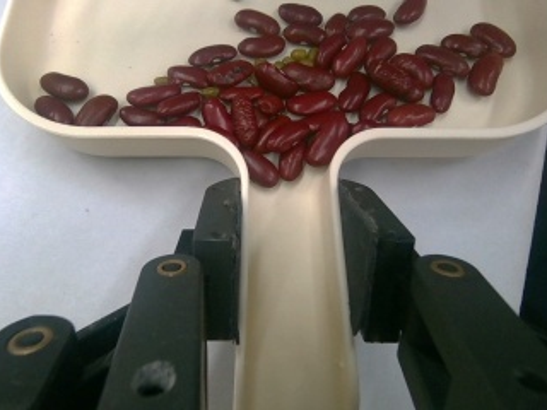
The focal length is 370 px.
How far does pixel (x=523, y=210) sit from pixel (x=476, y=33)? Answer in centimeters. About 6 centimeters.
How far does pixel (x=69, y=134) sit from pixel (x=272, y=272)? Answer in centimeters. About 6 centimeters.
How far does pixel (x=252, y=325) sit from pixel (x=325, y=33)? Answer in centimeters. About 9 centimeters.
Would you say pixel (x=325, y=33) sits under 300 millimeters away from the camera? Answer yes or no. Yes.
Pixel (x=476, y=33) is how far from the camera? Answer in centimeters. About 12 centimeters.
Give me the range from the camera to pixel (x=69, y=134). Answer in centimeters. About 9 centimeters.
